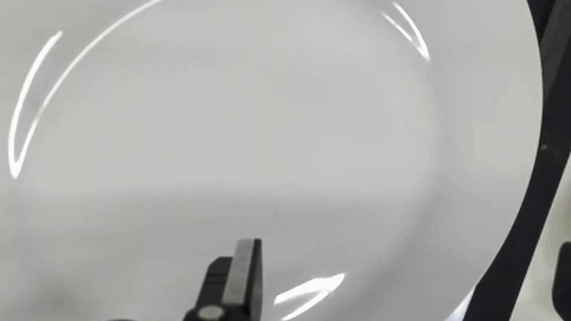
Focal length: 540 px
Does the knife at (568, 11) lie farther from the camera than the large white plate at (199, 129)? Yes.
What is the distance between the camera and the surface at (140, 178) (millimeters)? 198 mm.
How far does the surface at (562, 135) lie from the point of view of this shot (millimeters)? I'd say 262 mm.
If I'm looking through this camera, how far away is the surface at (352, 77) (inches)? About 8.0 in.
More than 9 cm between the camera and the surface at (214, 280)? Yes.
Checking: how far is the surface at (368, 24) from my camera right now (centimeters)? Estimated at 19.3 cm.
